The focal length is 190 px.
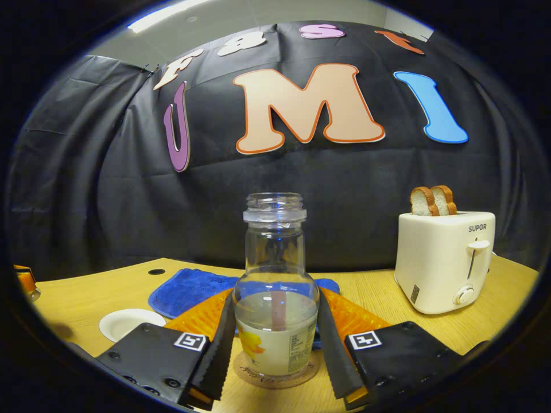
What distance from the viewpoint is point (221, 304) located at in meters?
0.109

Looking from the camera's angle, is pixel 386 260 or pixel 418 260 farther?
pixel 386 260

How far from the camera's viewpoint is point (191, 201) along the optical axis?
533 mm

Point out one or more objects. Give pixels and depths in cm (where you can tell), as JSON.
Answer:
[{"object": "teacup", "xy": [124, 322]}, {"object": "coaster", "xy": [249, 370]}, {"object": "white toaster", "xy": [444, 260]}, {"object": "bottle", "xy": [276, 275], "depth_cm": 10.4}]

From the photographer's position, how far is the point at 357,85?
0.349m

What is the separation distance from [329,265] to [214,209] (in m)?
0.365

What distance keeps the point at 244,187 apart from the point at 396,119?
45.5cm

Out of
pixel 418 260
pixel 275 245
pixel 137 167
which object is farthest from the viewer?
pixel 137 167

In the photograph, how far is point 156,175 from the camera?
0.588 m

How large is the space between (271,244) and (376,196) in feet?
1.188

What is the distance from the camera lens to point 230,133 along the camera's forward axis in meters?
0.473

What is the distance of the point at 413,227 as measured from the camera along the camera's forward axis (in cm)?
24.4

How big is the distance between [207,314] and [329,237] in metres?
0.375

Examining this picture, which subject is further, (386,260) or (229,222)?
(229,222)

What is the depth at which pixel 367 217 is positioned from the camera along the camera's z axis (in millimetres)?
386

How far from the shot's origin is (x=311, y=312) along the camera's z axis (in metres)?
0.098

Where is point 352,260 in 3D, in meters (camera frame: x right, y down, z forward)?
(0.197, 0.158, 0.418)

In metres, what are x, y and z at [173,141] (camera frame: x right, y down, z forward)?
(-0.359, -0.262, 0.530)
